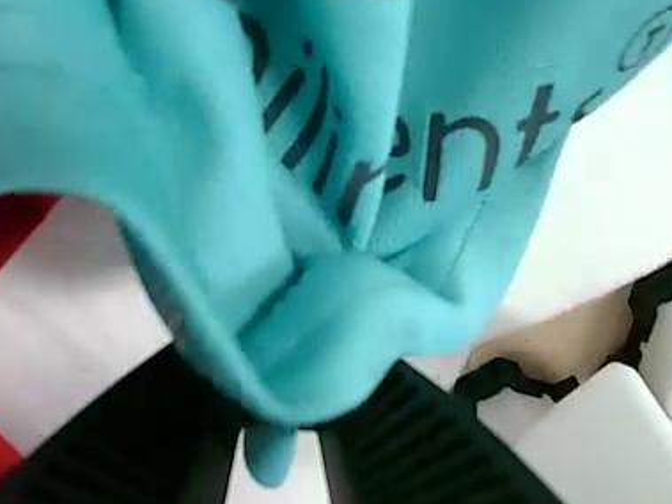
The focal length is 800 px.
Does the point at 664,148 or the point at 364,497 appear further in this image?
the point at 664,148

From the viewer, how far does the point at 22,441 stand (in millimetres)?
199

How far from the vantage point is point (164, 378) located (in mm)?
112

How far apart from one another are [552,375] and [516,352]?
0.017 meters

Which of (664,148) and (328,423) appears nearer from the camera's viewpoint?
(328,423)

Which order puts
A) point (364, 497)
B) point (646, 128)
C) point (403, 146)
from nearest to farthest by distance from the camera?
point (364, 497)
point (403, 146)
point (646, 128)

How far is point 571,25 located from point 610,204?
6.6 cm

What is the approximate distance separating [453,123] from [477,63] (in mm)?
12

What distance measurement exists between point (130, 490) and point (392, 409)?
35 mm

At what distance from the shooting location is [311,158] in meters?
0.136

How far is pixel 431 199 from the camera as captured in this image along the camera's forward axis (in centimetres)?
14.9

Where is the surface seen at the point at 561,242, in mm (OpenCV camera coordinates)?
(55, -2, 197)

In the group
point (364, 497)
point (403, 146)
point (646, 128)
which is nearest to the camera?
point (364, 497)

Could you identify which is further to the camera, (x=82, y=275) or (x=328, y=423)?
(x=82, y=275)

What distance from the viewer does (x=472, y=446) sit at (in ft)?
0.320

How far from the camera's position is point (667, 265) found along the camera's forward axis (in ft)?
0.689

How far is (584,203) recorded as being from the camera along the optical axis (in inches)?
7.53

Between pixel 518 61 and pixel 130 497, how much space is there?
0.098m

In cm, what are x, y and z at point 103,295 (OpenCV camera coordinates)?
(-5.2, 1.0, 17.8)

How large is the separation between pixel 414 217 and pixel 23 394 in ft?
0.345

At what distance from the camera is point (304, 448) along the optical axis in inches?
8.78

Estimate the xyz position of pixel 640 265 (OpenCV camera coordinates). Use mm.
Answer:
(78, 3, 208)

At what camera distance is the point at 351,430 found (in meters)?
0.104
